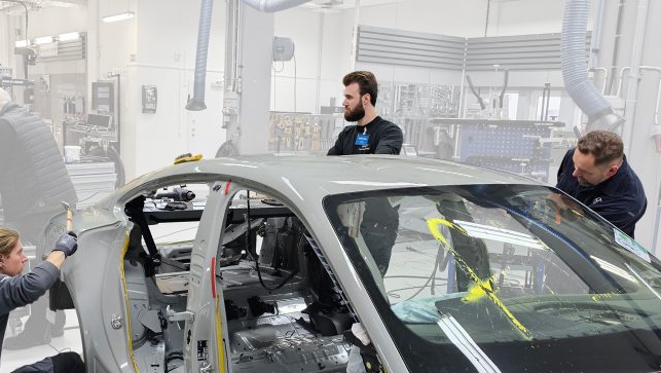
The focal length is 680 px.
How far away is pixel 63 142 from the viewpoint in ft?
28.8

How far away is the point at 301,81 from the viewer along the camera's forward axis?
13.0m

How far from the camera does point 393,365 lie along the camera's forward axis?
1761 millimetres

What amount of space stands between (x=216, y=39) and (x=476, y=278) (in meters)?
9.61

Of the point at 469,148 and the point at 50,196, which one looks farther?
the point at 469,148

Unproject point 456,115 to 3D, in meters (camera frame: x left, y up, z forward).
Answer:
(-1.81, 1.02, 10.13)

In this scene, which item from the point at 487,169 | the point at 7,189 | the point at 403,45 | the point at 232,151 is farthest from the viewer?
the point at 403,45

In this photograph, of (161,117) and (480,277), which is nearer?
(480,277)

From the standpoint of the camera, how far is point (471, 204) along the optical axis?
239 cm

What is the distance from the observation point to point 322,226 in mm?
2084

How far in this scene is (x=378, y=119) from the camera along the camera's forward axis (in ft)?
13.4

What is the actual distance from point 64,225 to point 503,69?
834cm

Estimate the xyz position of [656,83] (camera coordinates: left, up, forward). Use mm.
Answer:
(-2363, 742, 5255)

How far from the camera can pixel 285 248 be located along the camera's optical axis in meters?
3.84

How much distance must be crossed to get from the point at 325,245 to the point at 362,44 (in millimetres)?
7697

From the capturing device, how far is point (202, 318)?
2383mm

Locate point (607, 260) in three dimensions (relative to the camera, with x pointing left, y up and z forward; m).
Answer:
(-0.95, -0.26, 2.43)

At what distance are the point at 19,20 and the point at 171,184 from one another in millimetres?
8408

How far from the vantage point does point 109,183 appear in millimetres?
5965

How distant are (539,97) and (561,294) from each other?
939 centimetres

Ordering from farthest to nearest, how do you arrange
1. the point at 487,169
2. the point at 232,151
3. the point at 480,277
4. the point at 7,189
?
the point at 232,151
the point at 7,189
the point at 487,169
the point at 480,277

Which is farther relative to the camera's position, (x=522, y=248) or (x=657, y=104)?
(x=657, y=104)

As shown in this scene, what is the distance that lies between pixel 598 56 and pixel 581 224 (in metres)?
3.17
